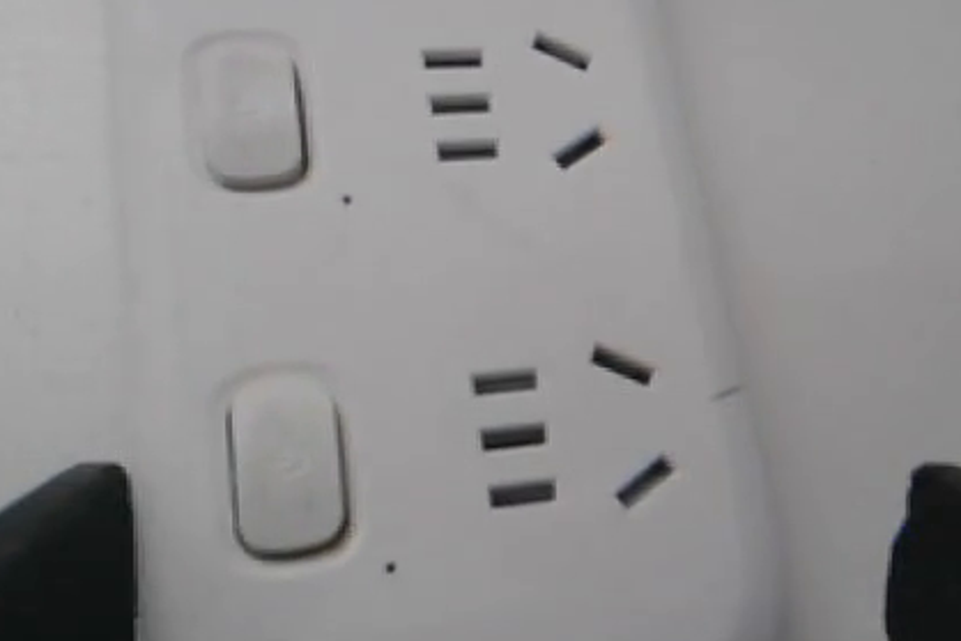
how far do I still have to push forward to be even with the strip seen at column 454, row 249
approx. 0.021 metres
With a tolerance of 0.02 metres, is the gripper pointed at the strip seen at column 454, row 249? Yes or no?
no
